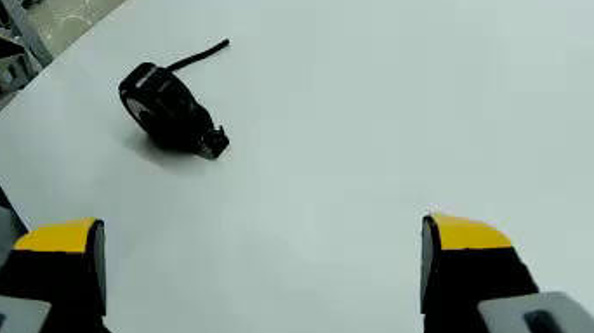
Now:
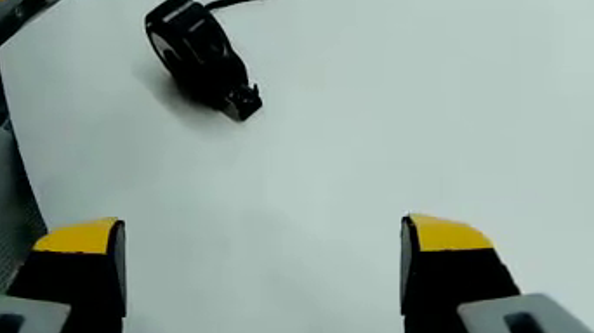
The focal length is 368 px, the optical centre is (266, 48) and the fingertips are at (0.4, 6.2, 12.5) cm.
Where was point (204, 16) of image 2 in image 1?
[168, 77]
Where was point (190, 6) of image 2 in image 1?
[155, 70]
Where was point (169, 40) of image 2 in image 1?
[144, 102]
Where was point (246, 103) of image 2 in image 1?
[216, 143]
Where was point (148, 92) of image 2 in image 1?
[129, 150]
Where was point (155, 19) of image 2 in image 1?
[128, 87]
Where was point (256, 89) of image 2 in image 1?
[222, 130]
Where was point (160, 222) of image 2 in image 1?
[160, 258]
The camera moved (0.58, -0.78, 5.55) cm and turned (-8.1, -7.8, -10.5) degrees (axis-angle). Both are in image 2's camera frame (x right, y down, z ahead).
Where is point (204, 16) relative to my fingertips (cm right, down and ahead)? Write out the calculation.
Match in image 1: (168, 77)
Lens distortion: too large to triangulate
Depth by eye: about 29.3 cm
Right of the camera: about -5.1 cm
Down from the camera: about -2.6 cm
From the fingertips = (right, down, depth) - fingertips = (-5.1, -2.6, 29.3) - (0.4, 6.2, 12.5) = (-5.5, -8.8, 16.8) cm
Between the fingers? no
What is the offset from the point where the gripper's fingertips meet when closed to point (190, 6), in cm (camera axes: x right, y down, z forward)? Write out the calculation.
Match in image 1: (155, 70)
Lens distortion: too large to triangulate
Depth by eye: about 29.7 cm
Right of the camera: about -6.3 cm
Down from the camera: about -3.5 cm
From the fingertips = (right, down, depth) - fingertips = (-6.3, -3.5, 29.7) - (0.4, 6.2, 12.5) = (-6.7, -9.7, 17.2) cm
Between the fingers? no
